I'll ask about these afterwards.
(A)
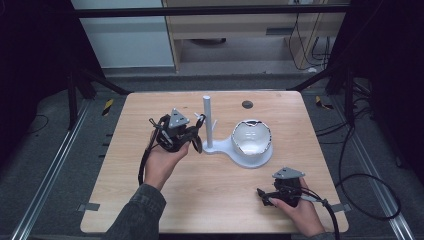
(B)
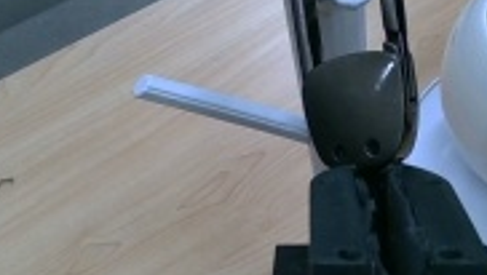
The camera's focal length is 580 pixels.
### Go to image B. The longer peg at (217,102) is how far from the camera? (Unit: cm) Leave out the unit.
16.5

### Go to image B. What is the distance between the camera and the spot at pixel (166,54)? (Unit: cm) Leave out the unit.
43.8

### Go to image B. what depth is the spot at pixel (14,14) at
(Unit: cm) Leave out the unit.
161.1

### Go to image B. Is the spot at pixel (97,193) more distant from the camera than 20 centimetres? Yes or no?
Yes.

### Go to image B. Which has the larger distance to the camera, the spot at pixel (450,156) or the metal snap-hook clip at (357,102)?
spot at pixel (450,156)

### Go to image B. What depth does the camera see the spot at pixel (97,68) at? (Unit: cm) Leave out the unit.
44.1

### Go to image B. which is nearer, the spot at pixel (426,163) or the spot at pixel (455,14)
spot at pixel (426,163)

